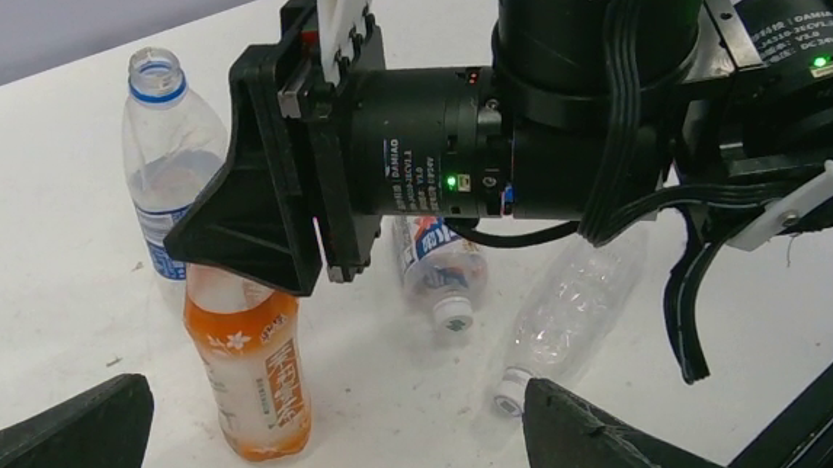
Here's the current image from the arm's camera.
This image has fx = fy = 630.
### Side of the plain bottle near (576, 301) with respect to the end effector: left or right?
right

### Please identify which of the orange bottle near (239, 316) and the white cap near (508, 400) is closest to the gripper fingertips.
the orange bottle

### how far is the plain bottle near (576, 301) in front of gripper along the direction its pointing
around 27.2 cm

